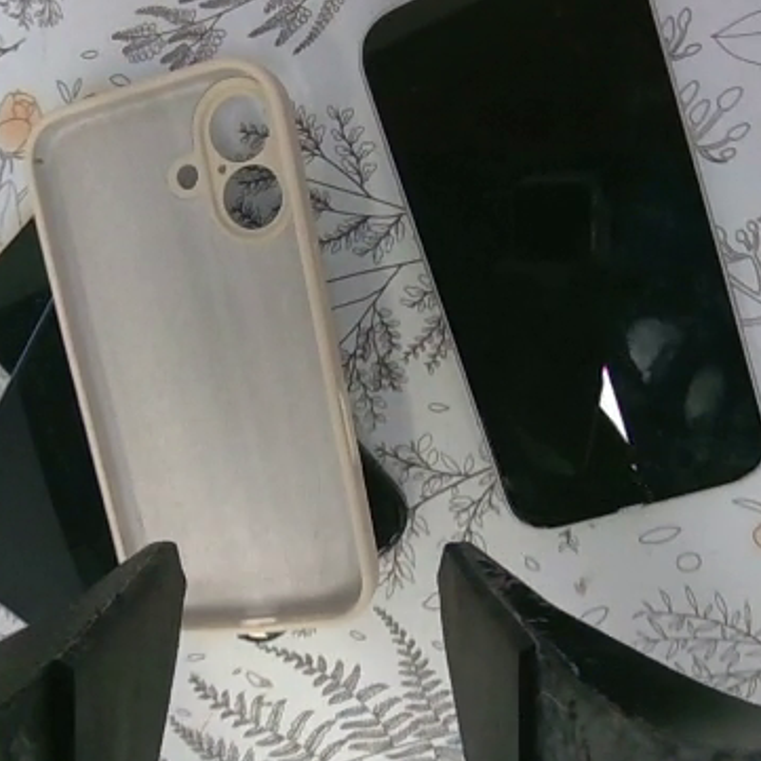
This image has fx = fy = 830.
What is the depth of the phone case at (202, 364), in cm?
22.9
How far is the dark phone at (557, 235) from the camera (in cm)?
20.6
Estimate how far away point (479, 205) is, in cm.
21.6
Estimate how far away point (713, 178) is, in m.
0.21
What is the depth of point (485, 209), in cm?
21.7
